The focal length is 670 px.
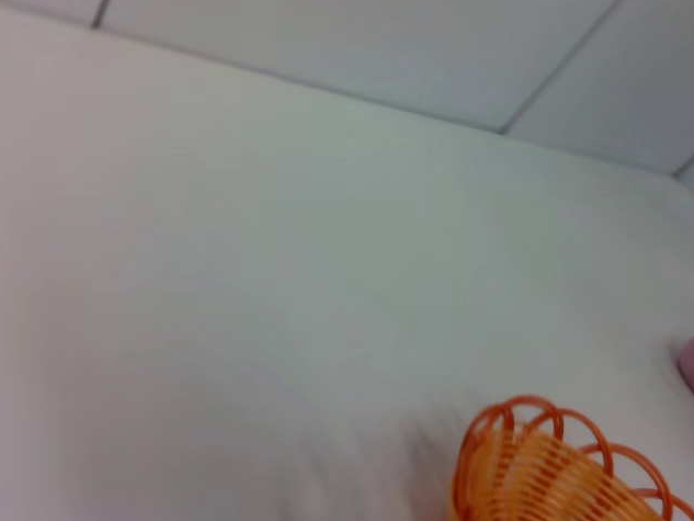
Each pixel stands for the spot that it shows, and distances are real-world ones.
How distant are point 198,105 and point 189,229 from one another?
0.334 ft

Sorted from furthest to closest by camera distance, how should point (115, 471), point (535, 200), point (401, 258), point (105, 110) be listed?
point (535, 200)
point (401, 258)
point (105, 110)
point (115, 471)

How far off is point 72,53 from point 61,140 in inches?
2.85

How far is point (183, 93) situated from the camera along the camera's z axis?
1.209ft

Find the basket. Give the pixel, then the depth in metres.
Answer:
[544,469], 0.265 metres

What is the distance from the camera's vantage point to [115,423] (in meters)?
0.22

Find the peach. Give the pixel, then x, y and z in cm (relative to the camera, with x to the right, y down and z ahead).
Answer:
(689, 364), at (23.5, 7.2, 46.6)

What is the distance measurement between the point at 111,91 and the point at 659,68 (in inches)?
20.68

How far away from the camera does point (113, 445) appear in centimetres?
21.1

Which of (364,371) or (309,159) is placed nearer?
(364,371)

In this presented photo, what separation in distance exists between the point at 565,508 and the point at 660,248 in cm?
44.2

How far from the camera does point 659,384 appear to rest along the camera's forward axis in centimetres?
44.3

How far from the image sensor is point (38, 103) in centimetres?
29.8

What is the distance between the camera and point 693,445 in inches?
16.26

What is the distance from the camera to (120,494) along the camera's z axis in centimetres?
20.2

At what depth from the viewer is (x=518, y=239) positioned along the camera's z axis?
18.84 inches

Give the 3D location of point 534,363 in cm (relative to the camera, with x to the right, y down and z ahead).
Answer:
(10.5, 5.8, 37.8)

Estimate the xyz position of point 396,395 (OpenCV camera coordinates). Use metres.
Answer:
(0.022, 0.060, 0.299)

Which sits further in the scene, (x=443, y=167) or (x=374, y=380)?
(x=443, y=167)
